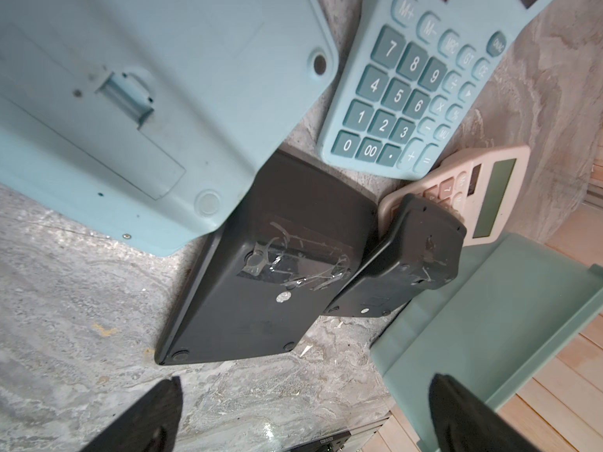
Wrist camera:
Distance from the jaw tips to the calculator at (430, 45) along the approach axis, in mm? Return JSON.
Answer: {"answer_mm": 118}
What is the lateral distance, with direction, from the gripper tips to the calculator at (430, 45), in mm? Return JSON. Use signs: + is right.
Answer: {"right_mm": 72}
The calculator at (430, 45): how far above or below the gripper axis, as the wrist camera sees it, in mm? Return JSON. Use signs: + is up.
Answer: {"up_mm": 112}
